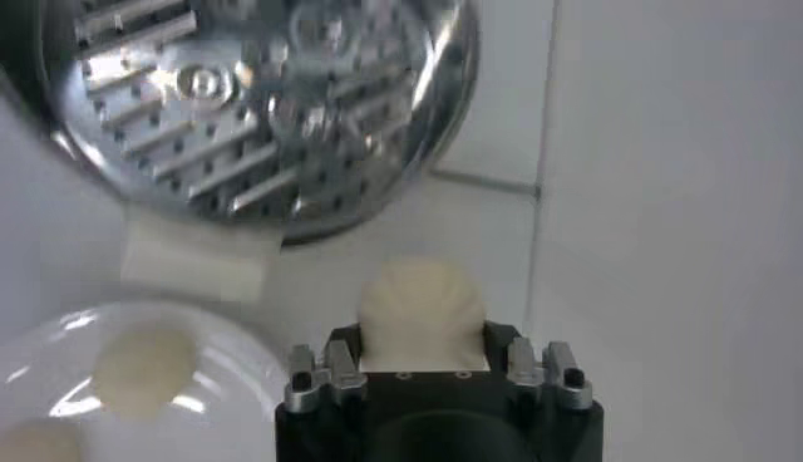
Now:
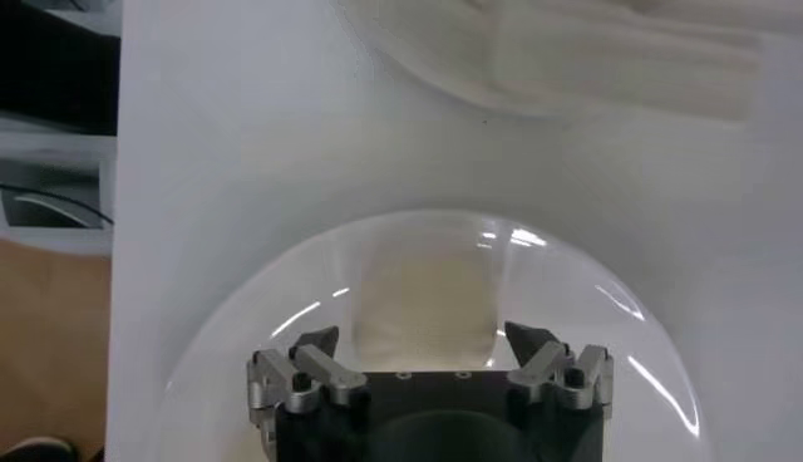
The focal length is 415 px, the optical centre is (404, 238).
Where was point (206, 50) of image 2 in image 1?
[32, 178]
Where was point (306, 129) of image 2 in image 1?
[94, 236]
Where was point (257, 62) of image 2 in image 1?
[68, 191]
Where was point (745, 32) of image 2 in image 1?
[376, 216]
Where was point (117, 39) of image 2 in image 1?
out of view
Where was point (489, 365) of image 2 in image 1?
[188, 394]
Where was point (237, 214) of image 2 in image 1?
[31, 284]
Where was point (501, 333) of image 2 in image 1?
[198, 374]
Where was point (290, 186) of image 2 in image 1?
[74, 270]
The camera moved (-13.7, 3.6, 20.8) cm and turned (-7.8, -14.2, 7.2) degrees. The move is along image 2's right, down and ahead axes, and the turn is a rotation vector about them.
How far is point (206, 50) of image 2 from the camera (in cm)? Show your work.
Same point in image 1: (32, 178)
Lens distortion: small
With the camera's turn undone = (32, 178) rotated by (7.8, 14.2, -7.2) degrees = (174, 169)
Shift in y = 169 - 50 = 119 px
Pixels from centre = 169 - 238 = -69 px
Depth = (focal length · move down - pixels from centre · move ahead) / shift = (415 · 3.6 - (-69) · 20.8) / 119 = (1494 - (-1435.2)) / 119 = 2929.2 / 119 = 24.6 cm
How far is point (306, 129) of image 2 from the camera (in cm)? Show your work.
Same point in image 1: (94, 236)
Lens distortion: small
With the camera's turn undone = (94, 236) rotated by (7.8, 14.2, -7.2) degrees = (229, 211)
Shift in y = 211 - 129 = 82 px
Pixels from centre = 211 - 238 = -27 px
Depth = (focal length · move down - pixels from centre · move ahead) / shift = (415 · 3.6 - (-27) · 20.8) / 82 = (1494 - (-561.6)) / 82 = 2055.6 / 82 = 25.1 cm
